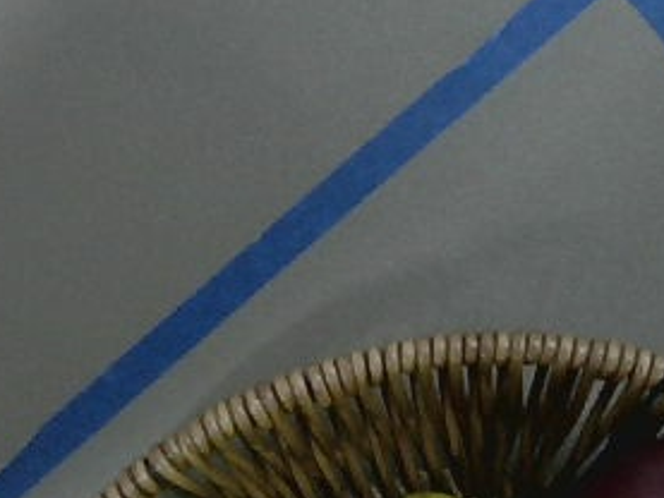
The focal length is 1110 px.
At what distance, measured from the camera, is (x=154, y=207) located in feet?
0.883

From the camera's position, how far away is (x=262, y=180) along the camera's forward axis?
268 millimetres

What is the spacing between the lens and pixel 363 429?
0.781 feet

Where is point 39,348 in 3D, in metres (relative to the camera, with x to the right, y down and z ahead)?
(-0.071, 0.024, 0.270)

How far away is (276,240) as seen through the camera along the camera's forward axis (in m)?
0.268

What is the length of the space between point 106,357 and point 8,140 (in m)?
0.058

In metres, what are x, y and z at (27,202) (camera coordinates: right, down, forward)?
(-0.074, -0.011, 0.270)

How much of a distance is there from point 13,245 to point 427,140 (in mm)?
103

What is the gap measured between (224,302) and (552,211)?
82 mm

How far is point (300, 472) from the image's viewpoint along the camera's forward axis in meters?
0.243

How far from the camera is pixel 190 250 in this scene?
0.269m

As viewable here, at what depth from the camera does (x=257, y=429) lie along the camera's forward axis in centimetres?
22.9

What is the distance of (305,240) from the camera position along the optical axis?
0.879ft

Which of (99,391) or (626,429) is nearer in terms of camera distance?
(626,429)

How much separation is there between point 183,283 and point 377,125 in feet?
0.198

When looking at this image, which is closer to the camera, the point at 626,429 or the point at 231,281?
the point at 626,429

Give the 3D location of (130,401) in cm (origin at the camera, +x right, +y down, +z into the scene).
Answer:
(-4.9, 3.7, 26.9)

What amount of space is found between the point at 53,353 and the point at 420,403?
9.4cm

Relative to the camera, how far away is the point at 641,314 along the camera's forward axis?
26.6 centimetres

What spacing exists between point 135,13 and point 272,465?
113 mm
